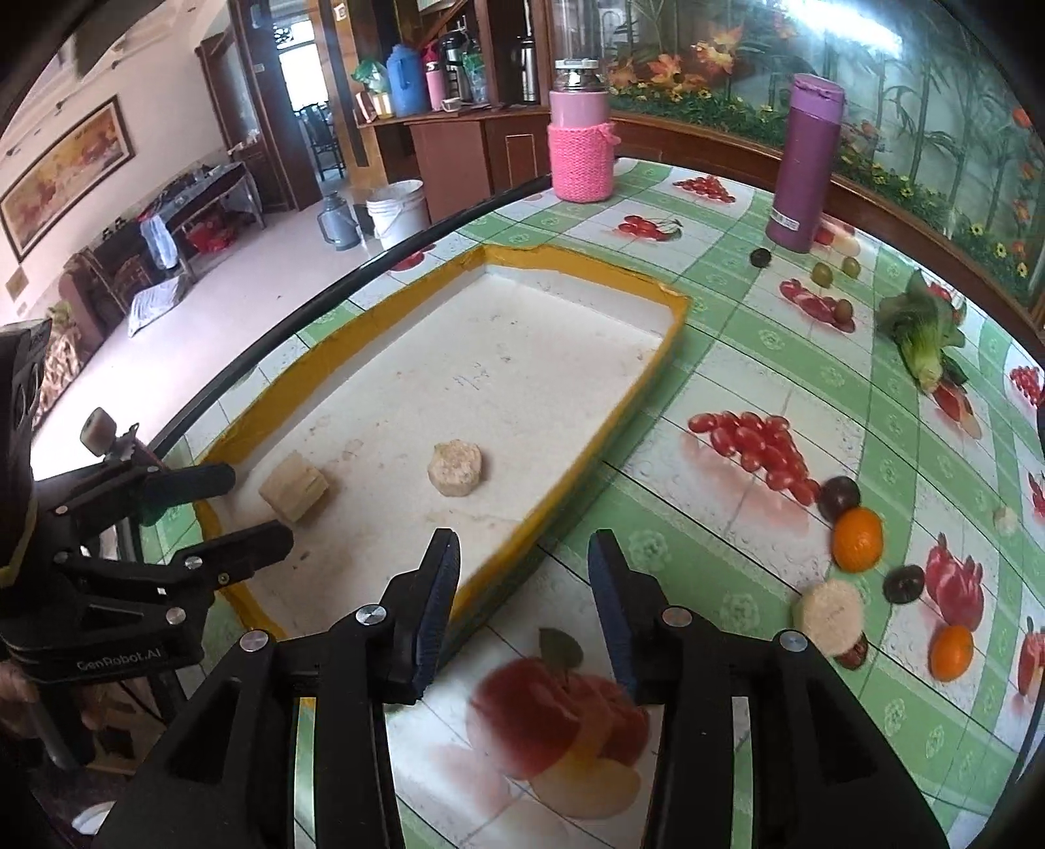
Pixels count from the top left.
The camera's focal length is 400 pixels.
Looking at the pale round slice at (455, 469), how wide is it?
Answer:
Around 2.8 cm
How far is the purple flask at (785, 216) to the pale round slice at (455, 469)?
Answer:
Around 44.3 cm
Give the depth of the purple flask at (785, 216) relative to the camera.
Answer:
Around 32.8 cm
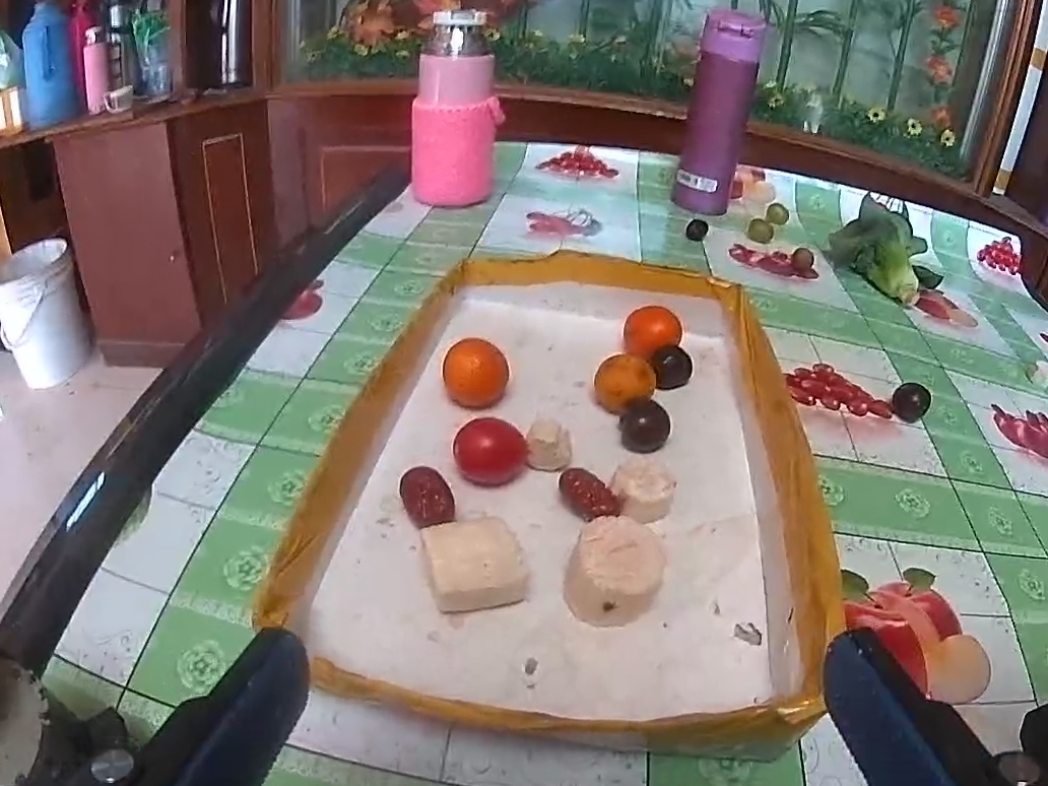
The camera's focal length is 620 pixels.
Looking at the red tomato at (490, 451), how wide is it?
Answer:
Around 3.2 cm
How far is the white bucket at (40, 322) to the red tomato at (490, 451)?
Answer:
Around 178.5 cm
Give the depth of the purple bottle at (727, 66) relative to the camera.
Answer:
Around 50.6 cm
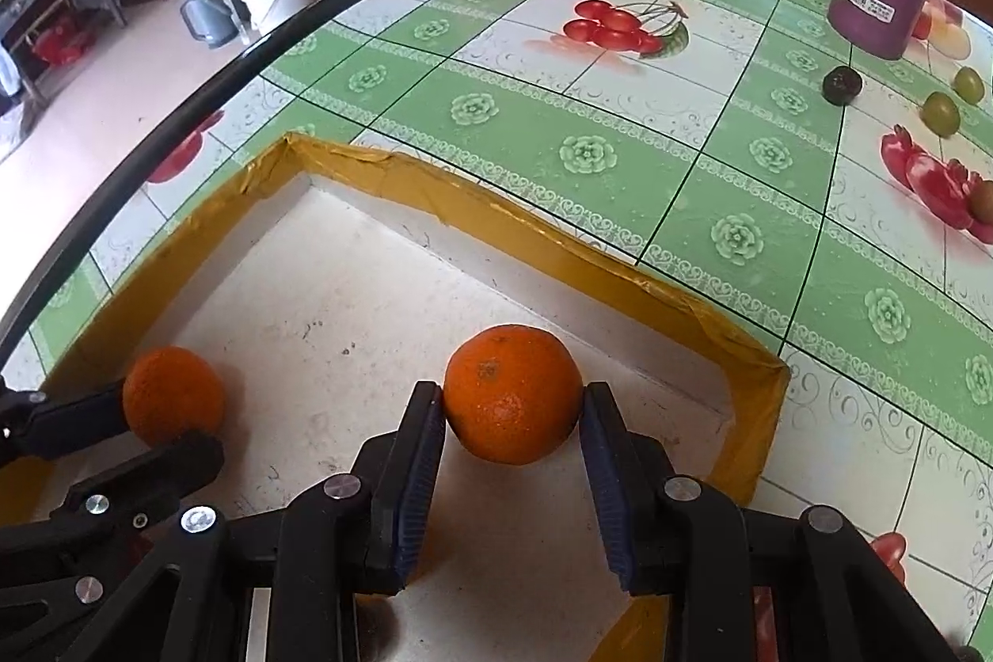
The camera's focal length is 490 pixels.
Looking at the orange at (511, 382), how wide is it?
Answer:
Around 3.2 cm
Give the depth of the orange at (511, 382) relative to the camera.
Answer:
Around 10.6 cm
